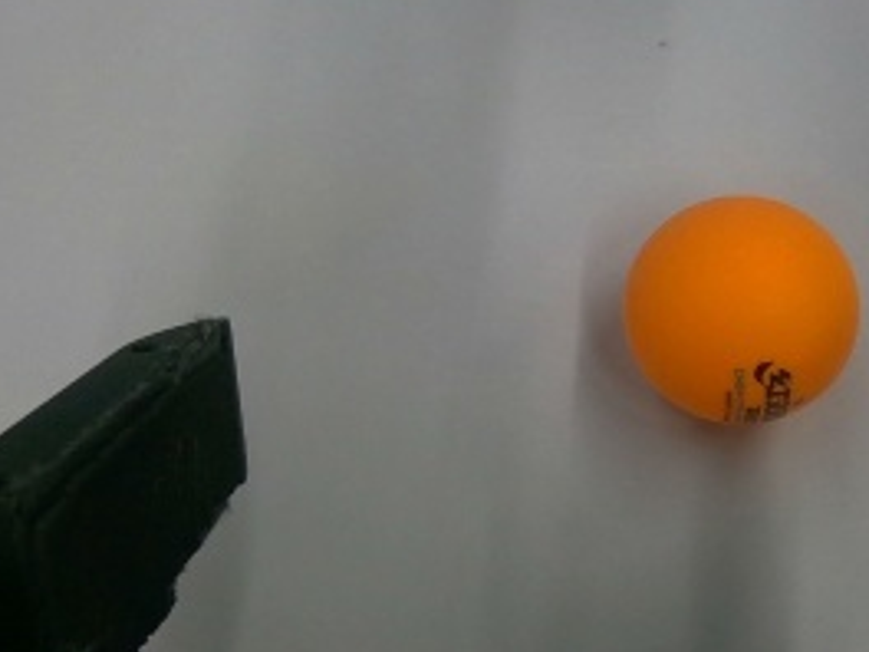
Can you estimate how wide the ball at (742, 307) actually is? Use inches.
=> Just about 1.5in.
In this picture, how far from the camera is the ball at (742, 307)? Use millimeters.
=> It's about 114mm away.
